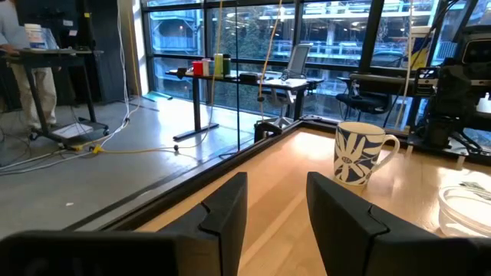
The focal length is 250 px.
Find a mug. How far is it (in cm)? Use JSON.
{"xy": [362, 138], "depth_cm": 43.7}
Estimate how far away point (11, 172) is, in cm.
209.3
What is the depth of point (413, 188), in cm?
48.4
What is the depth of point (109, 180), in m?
2.023
